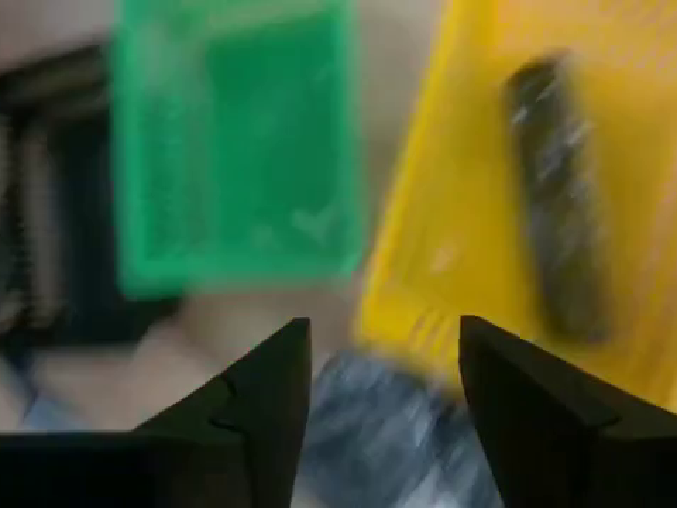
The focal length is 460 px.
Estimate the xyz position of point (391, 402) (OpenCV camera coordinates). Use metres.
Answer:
(0.025, 0.071, 0.219)

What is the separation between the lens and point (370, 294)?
0.175 meters

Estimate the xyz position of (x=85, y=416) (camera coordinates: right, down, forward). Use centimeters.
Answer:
(-16.0, 10.3, 28.9)

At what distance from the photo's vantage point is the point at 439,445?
0.687 ft

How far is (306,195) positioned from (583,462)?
7.85 inches

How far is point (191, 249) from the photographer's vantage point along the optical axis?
23.7cm

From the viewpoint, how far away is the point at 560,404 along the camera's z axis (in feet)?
0.210

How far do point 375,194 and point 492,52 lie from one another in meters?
0.082

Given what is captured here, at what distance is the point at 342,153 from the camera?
0.237 m

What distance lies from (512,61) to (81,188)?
0.260 m

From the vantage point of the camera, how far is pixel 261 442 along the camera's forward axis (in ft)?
0.210

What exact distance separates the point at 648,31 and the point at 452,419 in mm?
179

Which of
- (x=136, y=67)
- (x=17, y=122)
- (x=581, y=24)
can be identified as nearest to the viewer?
(x=581, y=24)

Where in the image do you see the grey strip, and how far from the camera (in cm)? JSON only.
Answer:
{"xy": [563, 198], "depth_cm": 19.1}

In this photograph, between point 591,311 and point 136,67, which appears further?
point 136,67

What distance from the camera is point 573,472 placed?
2.42 inches

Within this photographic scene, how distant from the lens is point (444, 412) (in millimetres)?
217

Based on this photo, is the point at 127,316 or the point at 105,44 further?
the point at 127,316
